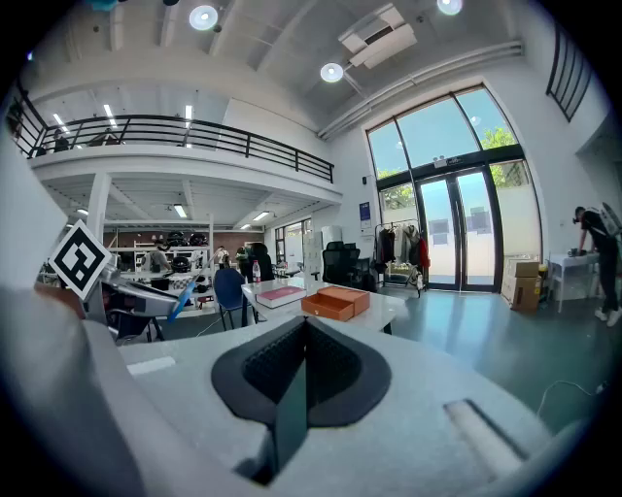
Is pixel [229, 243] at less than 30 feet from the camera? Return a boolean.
True
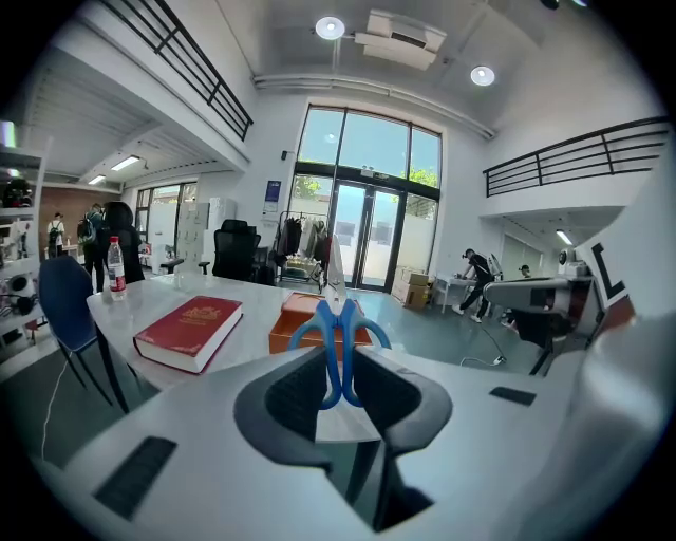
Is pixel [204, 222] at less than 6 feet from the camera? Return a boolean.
False
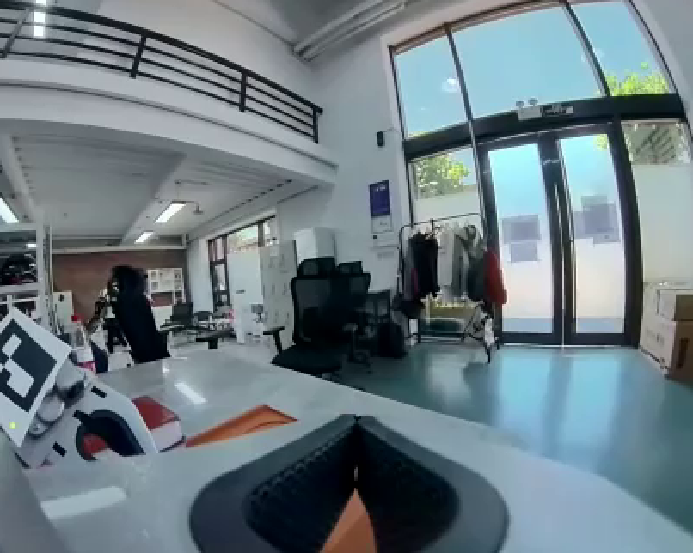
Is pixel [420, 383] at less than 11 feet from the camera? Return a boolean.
True
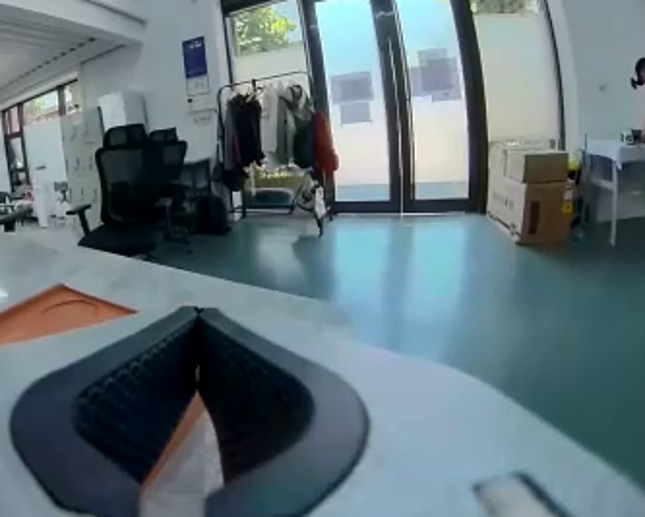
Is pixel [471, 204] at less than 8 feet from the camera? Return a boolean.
False
